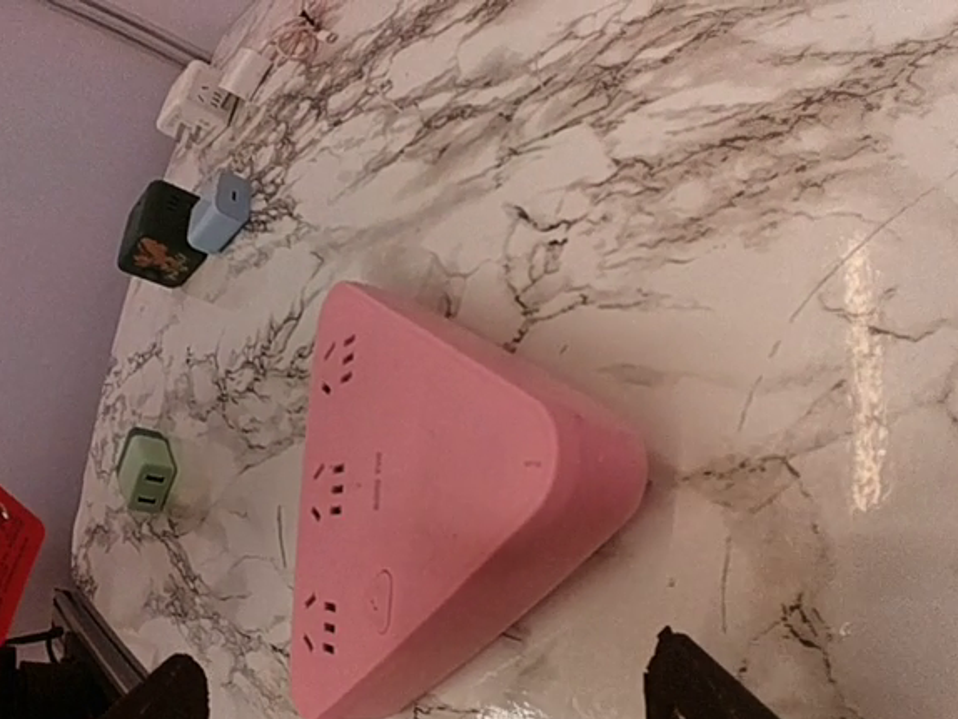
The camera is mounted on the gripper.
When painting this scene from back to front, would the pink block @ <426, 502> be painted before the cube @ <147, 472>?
No
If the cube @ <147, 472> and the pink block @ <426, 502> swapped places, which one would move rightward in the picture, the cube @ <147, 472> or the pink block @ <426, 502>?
The cube
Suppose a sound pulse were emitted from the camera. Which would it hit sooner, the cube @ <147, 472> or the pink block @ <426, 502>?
The pink block
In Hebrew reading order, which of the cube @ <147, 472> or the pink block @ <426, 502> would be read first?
The pink block
